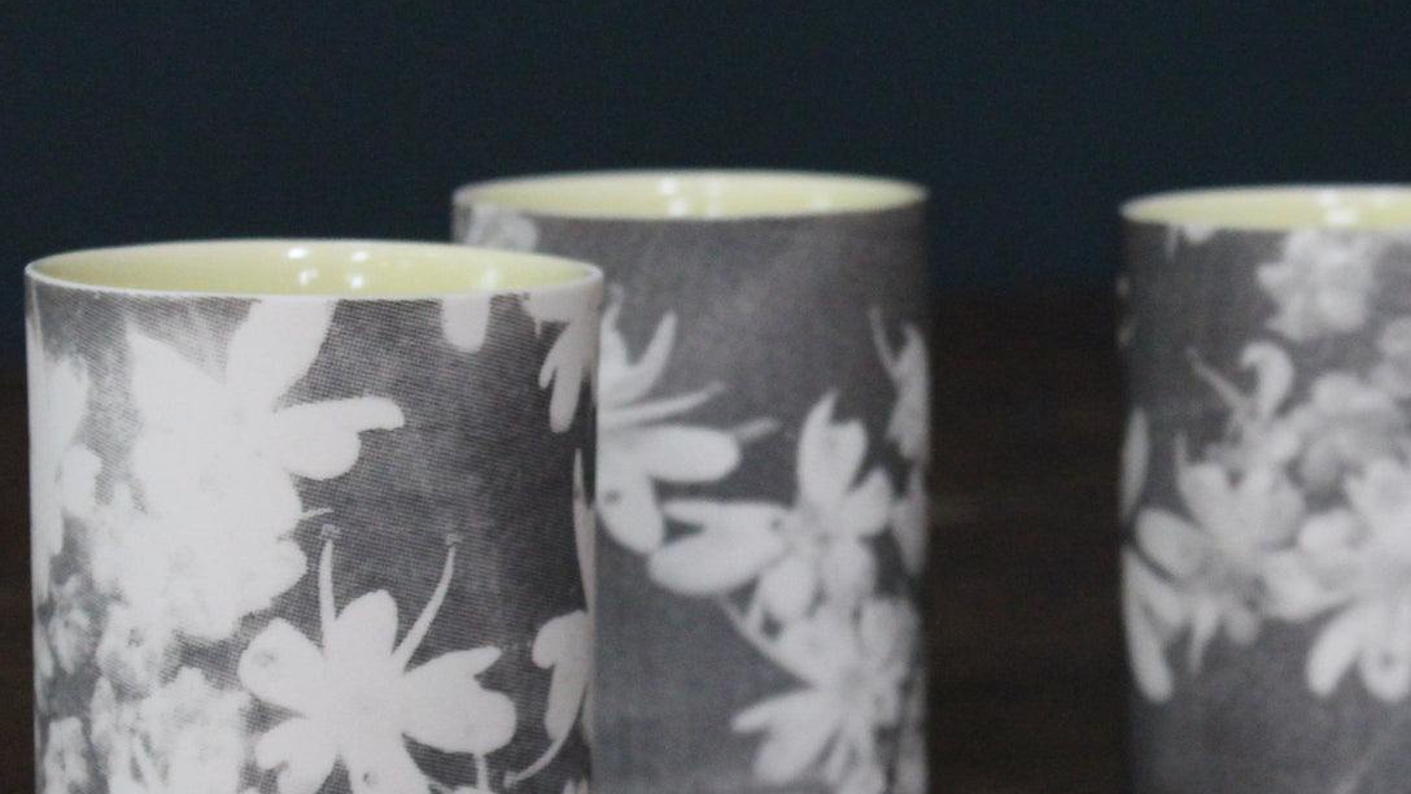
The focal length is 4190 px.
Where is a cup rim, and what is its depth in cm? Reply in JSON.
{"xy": [297, 252], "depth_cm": 59.7}
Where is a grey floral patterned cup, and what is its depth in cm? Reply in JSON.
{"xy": [313, 638], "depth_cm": 54.6}
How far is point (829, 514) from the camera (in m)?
0.649
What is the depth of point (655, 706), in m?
0.647
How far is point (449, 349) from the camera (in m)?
0.546
